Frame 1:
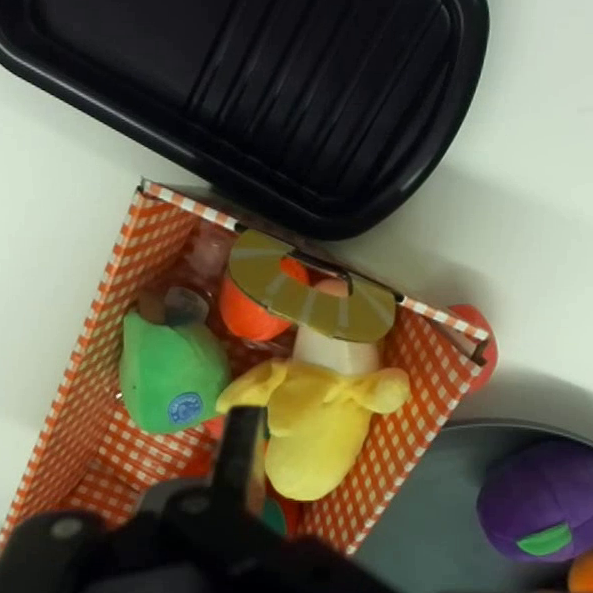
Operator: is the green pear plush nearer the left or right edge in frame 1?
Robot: left
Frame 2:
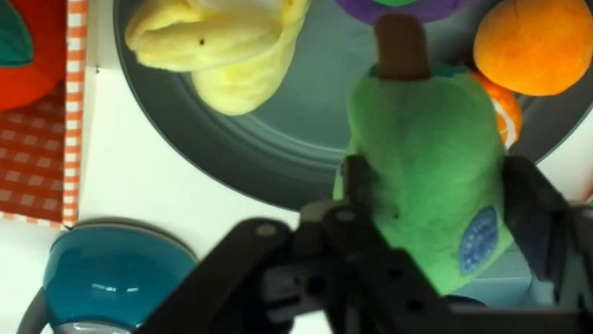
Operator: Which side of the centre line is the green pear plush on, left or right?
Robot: right
